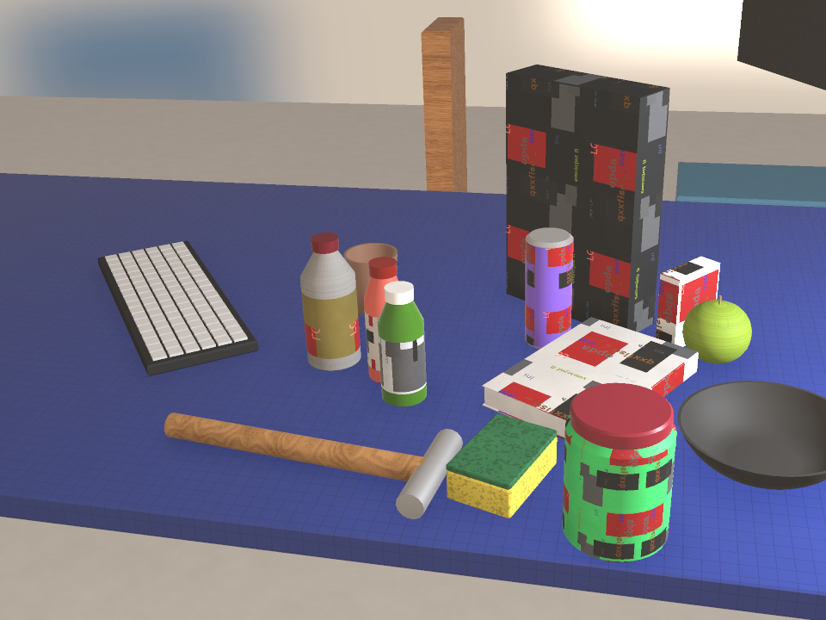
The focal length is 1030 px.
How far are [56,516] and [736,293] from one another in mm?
842

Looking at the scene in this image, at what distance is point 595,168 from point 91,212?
0.889m

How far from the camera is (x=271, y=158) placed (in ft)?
16.005

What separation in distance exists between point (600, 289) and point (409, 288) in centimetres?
27.3

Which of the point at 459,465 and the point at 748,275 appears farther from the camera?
the point at 748,275

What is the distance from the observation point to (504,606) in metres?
2.096

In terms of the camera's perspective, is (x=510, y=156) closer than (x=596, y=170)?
No

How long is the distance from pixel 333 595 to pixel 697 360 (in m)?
1.252

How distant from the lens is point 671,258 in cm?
140.5

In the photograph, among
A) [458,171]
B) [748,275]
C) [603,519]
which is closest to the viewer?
[603,519]

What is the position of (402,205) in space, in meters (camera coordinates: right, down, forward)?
(-0.017, -0.166, 1.637)

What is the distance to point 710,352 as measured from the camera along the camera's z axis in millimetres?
1113

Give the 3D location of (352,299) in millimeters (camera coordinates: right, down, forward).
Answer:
(-67, -12, 1142)

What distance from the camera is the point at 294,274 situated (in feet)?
4.628

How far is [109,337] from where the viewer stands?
126.0 centimetres

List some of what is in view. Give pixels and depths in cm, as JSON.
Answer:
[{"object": "bottle", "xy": [329, 306], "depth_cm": 112.9}, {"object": "jar", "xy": [619, 472], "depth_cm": 80.6}]

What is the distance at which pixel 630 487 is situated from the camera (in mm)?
812

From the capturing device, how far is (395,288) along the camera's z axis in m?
1.050
